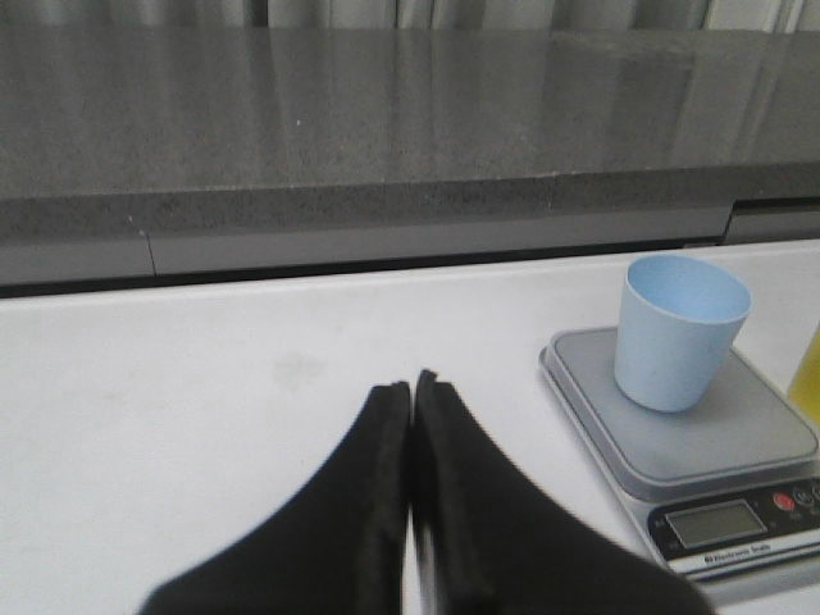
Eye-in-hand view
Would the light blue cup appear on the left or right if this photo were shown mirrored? left
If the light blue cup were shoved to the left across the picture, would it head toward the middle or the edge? the middle
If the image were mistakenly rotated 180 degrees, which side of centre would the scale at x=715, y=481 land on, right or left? left
